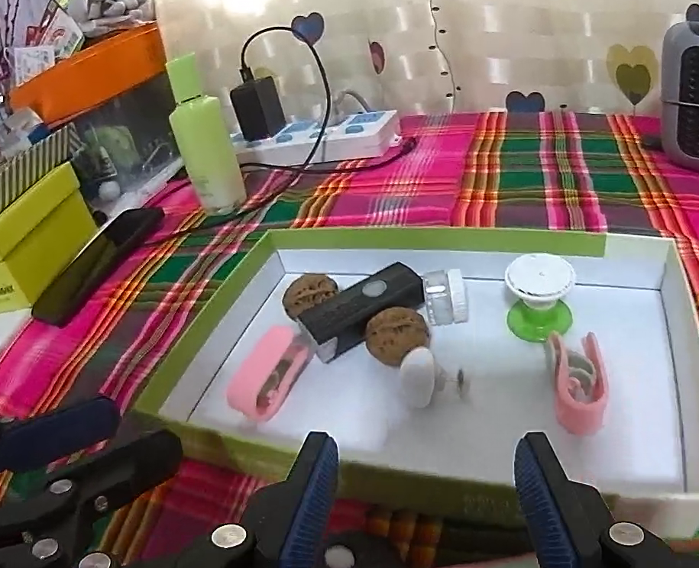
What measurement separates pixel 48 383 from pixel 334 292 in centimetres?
23.6

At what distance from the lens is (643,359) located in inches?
7.35

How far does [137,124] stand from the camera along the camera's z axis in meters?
0.582

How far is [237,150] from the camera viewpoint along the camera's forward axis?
0.509m

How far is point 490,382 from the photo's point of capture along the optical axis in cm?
20.4

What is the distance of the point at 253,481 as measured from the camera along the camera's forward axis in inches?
7.65

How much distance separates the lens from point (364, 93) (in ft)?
1.878

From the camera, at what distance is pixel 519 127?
451 millimetres

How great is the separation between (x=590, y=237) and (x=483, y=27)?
0.368 meters

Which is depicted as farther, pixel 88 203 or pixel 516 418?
pixel 88 203

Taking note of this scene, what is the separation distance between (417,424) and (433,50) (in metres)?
0.462

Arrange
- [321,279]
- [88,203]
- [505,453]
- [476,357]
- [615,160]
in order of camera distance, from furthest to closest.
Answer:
[88,203] > [615,160] > [321,279] > [476,357] > [505,453]

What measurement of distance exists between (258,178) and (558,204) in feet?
1.003

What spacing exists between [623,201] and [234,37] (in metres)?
0.536

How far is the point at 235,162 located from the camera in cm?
42.1

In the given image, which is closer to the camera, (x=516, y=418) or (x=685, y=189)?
(x=516, y=418)

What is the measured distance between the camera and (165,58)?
0.559m

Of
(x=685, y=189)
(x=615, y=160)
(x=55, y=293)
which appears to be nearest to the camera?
(x=685, y=189)

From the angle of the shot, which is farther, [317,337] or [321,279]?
[321,279]

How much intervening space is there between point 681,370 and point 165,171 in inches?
25.49

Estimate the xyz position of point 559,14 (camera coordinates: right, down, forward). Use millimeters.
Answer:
(220, -312, 428)

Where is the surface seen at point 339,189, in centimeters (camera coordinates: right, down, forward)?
(-1.0, -8.2, 40.7)

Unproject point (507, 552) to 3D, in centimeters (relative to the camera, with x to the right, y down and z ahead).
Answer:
(5.4, 9.5, 14.0)
